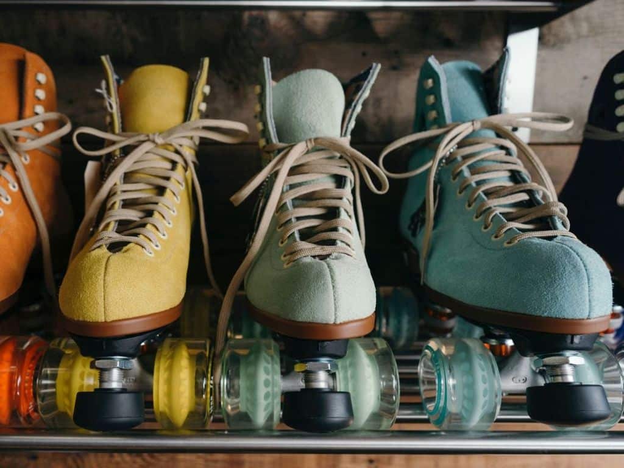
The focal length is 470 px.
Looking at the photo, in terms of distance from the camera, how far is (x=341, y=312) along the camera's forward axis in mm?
353

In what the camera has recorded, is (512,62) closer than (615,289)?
No

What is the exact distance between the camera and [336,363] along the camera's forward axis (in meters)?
0.40

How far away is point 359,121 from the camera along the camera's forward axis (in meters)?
0.65

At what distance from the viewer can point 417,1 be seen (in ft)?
1.82

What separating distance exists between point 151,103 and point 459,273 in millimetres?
350

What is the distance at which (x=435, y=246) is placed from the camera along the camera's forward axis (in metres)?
0.48

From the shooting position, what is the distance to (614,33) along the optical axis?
2.16 ft

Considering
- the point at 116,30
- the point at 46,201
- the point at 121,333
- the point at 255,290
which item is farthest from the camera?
the point at 116,30

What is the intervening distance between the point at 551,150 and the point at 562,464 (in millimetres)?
433

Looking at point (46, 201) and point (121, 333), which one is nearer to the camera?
point (121, 333)

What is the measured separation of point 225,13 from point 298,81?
9.0 inches

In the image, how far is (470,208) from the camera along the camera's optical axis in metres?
0.46

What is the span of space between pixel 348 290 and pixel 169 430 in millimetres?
193

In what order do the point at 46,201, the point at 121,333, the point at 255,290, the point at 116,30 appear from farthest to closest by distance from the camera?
the point at 116,30 > the point at 46,201 > the point at 255,290 > the point at 121,333

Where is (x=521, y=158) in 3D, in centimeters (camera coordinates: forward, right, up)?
(65, 29, 10)

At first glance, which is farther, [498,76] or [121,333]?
[498,76]

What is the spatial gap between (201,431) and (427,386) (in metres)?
0.21

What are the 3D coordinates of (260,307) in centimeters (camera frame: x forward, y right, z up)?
(40, -4, -6)

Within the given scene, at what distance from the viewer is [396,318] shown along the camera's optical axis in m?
0.55

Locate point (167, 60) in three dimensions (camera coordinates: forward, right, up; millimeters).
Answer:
(636, -196, 234)

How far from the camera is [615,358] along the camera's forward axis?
439 millimetres

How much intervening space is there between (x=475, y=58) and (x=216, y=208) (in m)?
0.41
